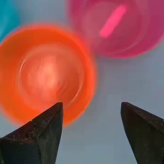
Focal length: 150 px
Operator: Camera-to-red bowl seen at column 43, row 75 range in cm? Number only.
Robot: 20.6
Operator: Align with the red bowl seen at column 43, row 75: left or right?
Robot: left
